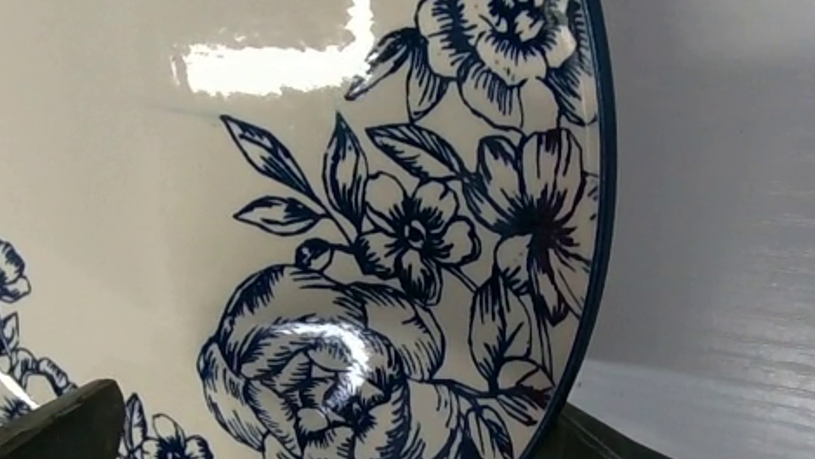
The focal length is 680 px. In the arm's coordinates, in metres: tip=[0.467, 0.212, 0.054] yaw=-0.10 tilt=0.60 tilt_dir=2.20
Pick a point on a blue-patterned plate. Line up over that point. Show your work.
Blue-patterned plate: at (59, 68)
Where the gripper would land: (336, 374)
Offset right in the picture ≈ -0.084 m
Offset up in the picture ≈ 0.063 m
Picture right, in the arm's axes = (cos(yaw), sin(yaw)) = (cos(-0.10), sin(-0.10)) = (0.995, -0.100)
Picture up, in the arm's axes = (-sin(yaw), cos(yaw)) = (0.100, 0.995)
Move = offset right * picture right + offset up * picture up = -0.084 * (0.995, -0.100) + 0.063 * (0.100, 0.995) = (-0.077, 0.071) m
Goal = tip + move = (0.467, 0.212) + (-0.077, 0.071) = (0.390, 0.283) m
Distance to move = sqrt((-0.077)^2 + 0.071^2) = 0.105 m
Lined up already (within 0.02 m)? 0.105 >= 0.02, so no
